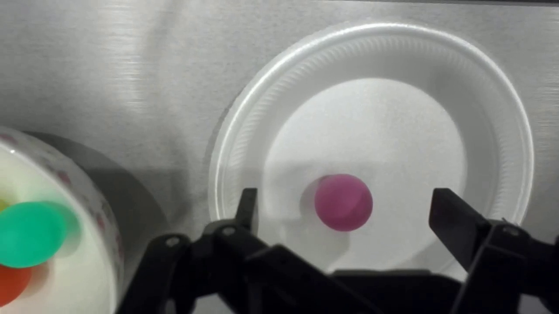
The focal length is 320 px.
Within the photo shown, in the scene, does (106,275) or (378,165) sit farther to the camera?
(378,165)

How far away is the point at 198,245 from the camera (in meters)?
0.12

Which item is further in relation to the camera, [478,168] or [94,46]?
[478,168]

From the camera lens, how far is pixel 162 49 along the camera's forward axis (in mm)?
208

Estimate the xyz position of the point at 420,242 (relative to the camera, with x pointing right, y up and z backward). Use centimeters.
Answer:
(11.3, -6.8, -26.0)

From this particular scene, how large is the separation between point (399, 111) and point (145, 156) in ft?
0.60

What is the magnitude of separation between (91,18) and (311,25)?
0.14 m

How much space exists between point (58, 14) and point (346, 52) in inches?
7.12

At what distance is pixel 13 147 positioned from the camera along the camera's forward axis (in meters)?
0.14

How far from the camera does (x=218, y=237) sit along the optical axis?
0.369 feet

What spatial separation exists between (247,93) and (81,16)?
113 millimetres

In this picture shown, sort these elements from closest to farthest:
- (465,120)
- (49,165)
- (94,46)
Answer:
(49,165)
(94,46)
(465,120)

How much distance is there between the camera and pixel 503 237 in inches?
4.35

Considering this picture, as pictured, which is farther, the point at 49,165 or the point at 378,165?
the point at 378,165

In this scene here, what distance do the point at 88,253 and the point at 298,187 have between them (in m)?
0.15

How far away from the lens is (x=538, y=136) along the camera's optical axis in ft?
0.81

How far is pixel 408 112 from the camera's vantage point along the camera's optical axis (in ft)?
0.76

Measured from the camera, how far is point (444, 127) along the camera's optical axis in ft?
0.78

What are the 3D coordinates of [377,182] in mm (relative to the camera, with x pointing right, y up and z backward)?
(74, -19, -245)

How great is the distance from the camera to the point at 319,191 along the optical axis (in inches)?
8.41

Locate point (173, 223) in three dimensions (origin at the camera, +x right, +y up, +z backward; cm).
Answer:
(-8.0, -4.9, -23.9)

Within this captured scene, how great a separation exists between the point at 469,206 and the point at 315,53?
0.405 ft

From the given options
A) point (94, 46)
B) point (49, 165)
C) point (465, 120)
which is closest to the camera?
point (49, 165)
